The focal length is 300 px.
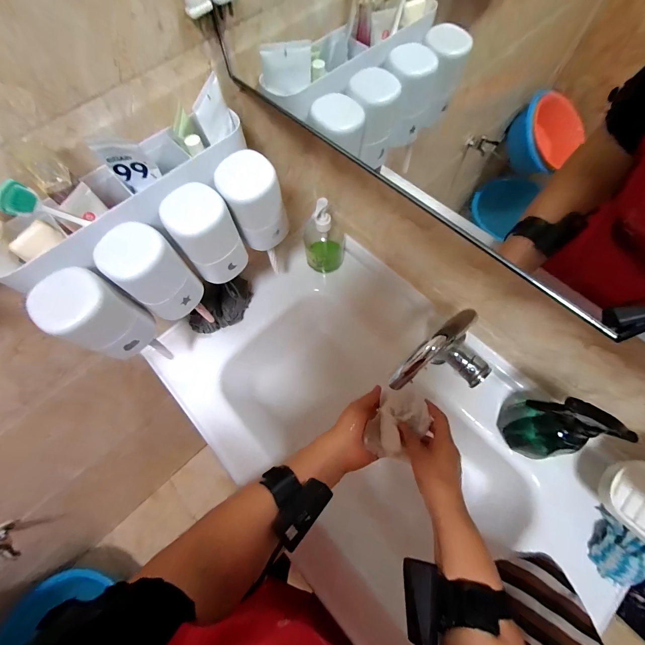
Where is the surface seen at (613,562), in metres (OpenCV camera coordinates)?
(0.385, 0.318, 0.404)

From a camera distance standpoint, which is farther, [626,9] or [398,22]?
[626,9]

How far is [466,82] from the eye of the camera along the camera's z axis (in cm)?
73.7

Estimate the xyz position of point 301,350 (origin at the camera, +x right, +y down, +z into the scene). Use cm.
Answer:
(-4.5, 5.9, 64.2)

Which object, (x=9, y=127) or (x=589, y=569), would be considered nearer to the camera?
(x=9, y=127)

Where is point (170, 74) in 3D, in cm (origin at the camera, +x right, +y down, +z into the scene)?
(-16.0, -26.2, 32.2)

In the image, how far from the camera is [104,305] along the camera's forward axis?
1.004ft

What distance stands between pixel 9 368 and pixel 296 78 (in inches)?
20.98

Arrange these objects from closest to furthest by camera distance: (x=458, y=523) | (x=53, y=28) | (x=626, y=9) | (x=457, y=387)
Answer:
(x=53, y=28)
(x=458, y=523)
(x=457, y=387)
(x=626, y=9)

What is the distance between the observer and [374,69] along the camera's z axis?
1.271 ft

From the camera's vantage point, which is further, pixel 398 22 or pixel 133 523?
pixel 133 523

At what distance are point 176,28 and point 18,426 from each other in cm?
59.8

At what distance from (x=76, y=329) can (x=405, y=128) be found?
1.629 feet

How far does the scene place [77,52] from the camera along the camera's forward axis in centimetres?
26.4

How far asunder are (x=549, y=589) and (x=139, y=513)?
1.204 meters

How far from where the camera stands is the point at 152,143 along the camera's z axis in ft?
1.151

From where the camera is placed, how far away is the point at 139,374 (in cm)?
63.8

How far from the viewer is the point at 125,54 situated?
288 mm

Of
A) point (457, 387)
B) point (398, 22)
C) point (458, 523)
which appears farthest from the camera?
point (457, 387)

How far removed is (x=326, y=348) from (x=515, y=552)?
43.7 cm

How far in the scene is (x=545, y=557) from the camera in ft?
1.412

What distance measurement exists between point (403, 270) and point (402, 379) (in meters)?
0.263

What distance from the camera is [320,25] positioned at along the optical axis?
399 millimetres
